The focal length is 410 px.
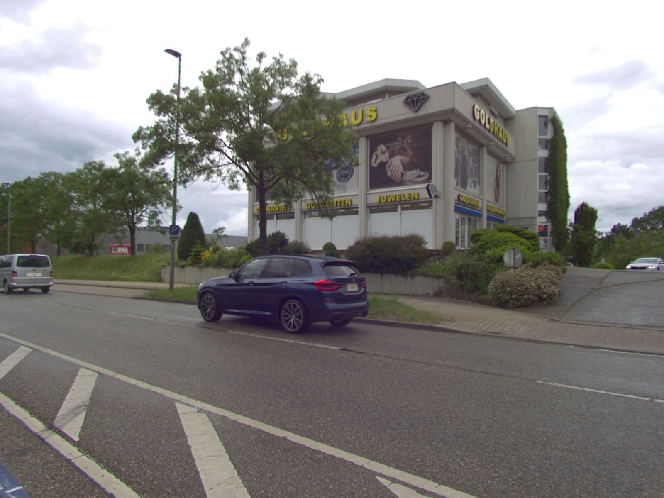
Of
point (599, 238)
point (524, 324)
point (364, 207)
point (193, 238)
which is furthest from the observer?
point (599, 238)

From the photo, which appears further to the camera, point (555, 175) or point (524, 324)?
point (555, 175)

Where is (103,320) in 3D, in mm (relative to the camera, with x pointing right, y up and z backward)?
(-5932, -1803, -10466)

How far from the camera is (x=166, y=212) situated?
40.7 meters

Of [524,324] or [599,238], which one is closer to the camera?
[524,324]

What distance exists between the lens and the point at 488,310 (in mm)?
12085

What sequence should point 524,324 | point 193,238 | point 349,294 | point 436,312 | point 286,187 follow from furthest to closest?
point 193,238
point 286,187
point 436,312
point 524,324
point 349,294

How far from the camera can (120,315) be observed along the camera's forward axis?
38.0ft

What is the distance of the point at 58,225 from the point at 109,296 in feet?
133

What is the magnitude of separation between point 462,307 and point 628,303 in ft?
13.6

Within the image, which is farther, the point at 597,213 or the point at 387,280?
the point at 597,213

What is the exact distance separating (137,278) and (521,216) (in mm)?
29040

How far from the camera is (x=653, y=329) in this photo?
8.90 meters

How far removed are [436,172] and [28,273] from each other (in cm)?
2122

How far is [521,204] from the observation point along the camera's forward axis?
3276cm

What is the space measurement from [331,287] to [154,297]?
451 inches

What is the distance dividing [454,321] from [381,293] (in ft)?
10.5

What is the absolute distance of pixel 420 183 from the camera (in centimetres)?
2401

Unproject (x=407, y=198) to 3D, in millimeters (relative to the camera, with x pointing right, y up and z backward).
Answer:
(4316, 2858, -24187)

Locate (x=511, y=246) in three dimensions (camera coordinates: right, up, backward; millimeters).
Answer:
(6549, 80, -15584)

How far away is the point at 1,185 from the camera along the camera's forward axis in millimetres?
53799

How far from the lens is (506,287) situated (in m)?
12.9

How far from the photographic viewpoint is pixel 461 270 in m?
15.2
